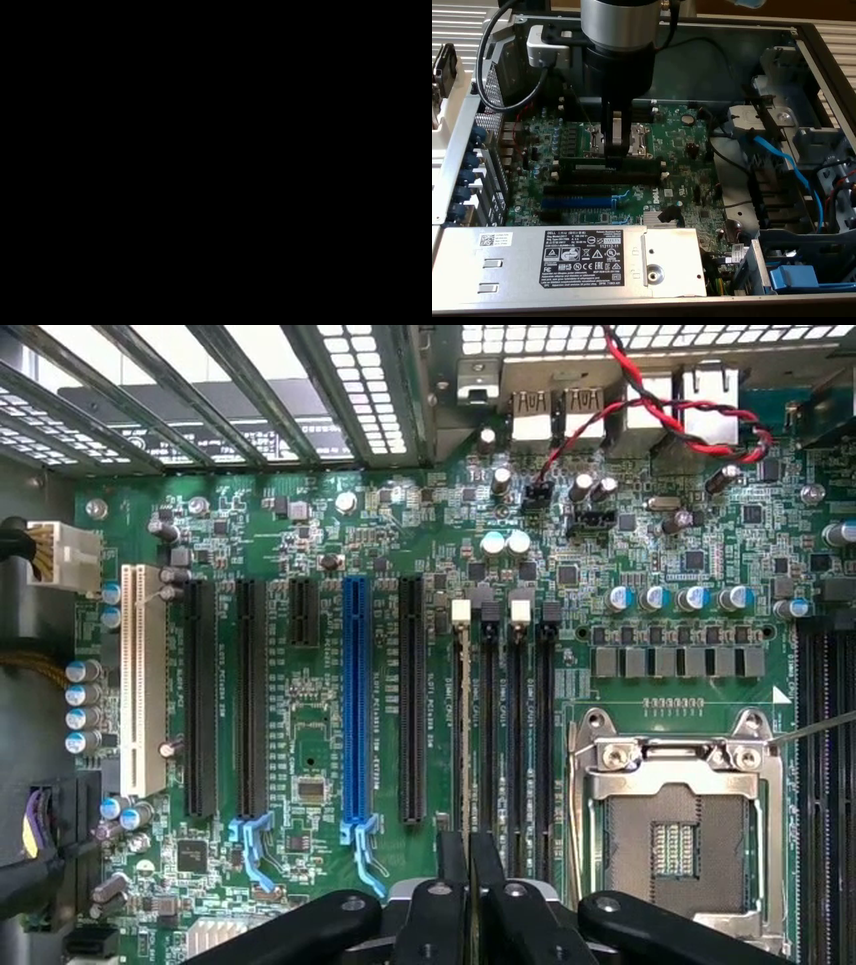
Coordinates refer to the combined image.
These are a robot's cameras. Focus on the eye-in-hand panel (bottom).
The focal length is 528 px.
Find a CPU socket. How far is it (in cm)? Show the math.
Pixel: (675, 847)
Opposite edges: (569, 829), (782, 830)
Apparent size = √((782 - 569)² + (830 - 829)²) = 213 px
Physical size ≈ 7.7 cm
Distance from the camera = focal length · physical size / apparent size = 528 · 7.7 / 213 = 19.1 cm
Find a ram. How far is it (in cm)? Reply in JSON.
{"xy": [464, 723], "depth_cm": 19.0}
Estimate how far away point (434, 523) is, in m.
0.20
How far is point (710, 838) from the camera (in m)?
0.19
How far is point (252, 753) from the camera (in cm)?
20.2
